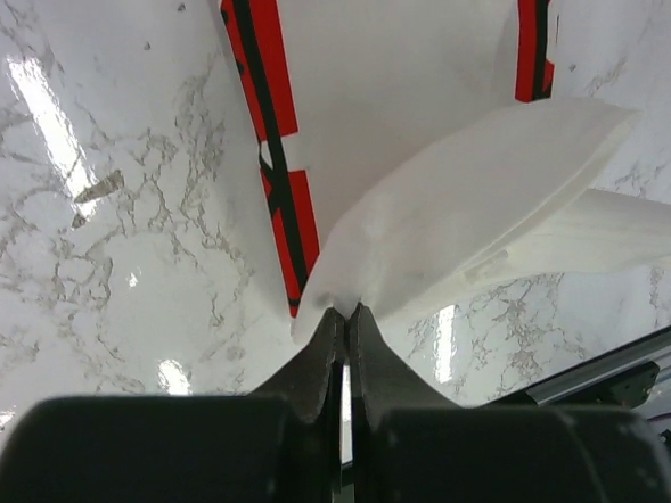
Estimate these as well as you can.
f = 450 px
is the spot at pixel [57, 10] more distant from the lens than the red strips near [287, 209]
No.
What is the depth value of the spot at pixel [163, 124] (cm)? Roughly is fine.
Maybe 22cm.
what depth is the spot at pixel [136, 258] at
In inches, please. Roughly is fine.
10in from the camera.
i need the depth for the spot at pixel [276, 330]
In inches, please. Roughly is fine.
I'd estimate 12in.
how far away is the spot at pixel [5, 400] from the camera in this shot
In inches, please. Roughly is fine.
Close to 10in.
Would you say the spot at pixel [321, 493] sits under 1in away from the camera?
No.
